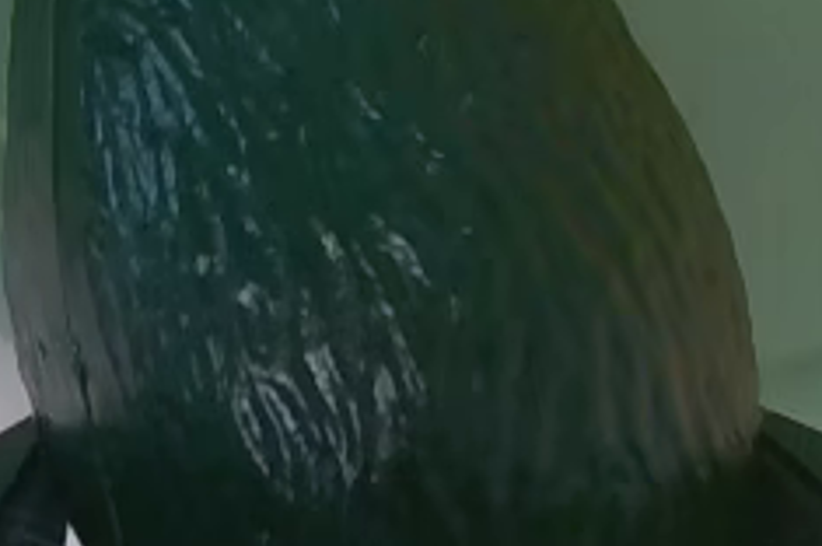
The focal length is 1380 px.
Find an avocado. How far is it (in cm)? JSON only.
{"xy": [379, 302], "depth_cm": 9.5}
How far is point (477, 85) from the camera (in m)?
0.096
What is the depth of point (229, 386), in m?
0.099
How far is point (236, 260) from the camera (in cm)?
9.7
